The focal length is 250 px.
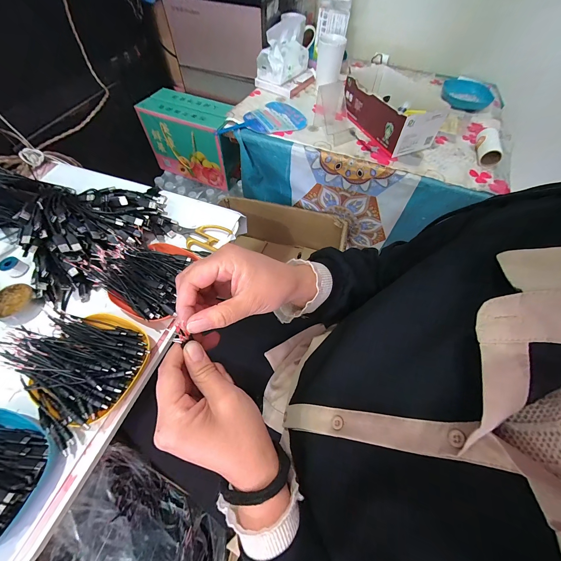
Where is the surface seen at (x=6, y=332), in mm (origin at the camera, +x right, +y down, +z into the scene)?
(-373, 71, 346)

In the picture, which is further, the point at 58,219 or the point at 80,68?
the point at 80,68

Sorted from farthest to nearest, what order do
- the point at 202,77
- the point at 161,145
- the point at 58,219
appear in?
the point at 161,145 → the point at 202,77 → the point at 58,219

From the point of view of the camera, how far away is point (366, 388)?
0.241m

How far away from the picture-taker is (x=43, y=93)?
0.660 m

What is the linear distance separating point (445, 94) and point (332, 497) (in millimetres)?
1042

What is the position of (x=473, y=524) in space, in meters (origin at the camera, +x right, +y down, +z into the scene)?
(0.114, 0.143, 0.149)

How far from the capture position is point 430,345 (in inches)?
8.48

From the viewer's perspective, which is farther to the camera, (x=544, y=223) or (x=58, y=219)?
(x=58, y=219)

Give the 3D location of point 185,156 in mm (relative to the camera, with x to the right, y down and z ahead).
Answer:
(-349, -454, 932)

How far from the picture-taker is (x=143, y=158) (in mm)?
963

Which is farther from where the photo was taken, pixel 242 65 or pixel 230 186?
pixel 230 186

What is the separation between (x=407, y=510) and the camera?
0.574ft

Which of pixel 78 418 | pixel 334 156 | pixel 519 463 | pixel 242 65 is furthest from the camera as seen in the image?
pixel 242 65

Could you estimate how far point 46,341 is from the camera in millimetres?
351

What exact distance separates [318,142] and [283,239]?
354mm

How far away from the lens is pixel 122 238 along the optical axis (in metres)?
0.446

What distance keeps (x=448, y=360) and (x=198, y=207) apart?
1.760 feet

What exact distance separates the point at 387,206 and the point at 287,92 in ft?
1.481

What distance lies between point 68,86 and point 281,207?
645mm

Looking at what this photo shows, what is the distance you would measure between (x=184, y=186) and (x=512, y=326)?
1075mm

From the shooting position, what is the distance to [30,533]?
0.286 m

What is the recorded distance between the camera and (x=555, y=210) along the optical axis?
0.645 feet
